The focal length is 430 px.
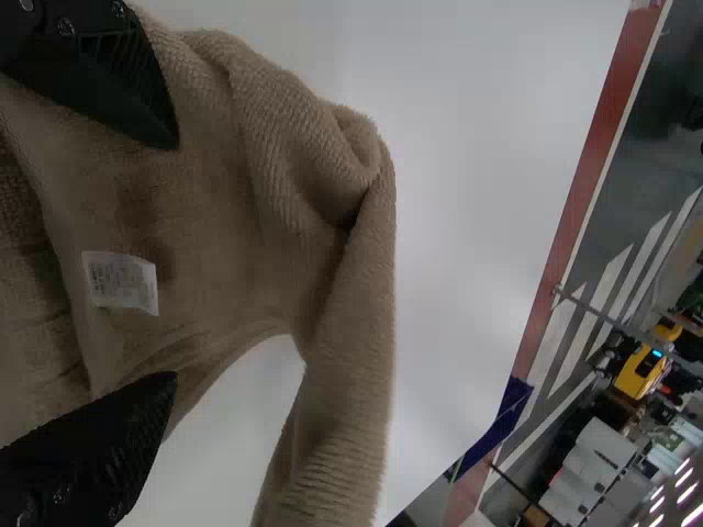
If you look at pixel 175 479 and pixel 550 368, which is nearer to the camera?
pixel 175 479

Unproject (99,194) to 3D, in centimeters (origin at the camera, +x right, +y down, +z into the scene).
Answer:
(-11.1, -2.9, 18.9)

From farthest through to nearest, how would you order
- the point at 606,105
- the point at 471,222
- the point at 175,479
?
the point at 606,105, the point at 471,222, the point at 175,479

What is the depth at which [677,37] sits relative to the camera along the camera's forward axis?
261.0 cm

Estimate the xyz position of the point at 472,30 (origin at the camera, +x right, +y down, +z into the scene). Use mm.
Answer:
(81, -153, 285)

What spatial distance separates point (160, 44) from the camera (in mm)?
172

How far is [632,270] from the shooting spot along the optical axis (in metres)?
5.046

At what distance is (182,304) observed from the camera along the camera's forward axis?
0.244 m

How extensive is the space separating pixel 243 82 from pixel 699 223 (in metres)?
7.887

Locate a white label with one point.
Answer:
(121, 281)

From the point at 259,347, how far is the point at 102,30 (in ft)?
0.761

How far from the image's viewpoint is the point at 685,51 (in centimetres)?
281.3

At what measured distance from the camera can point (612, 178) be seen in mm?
3097

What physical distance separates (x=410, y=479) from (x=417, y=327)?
1.206ft

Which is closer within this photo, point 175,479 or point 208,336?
point 208,336

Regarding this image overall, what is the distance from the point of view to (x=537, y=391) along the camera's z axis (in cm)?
502.0

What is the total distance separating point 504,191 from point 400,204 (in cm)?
14.7

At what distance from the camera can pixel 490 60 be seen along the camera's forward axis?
0.311 meters
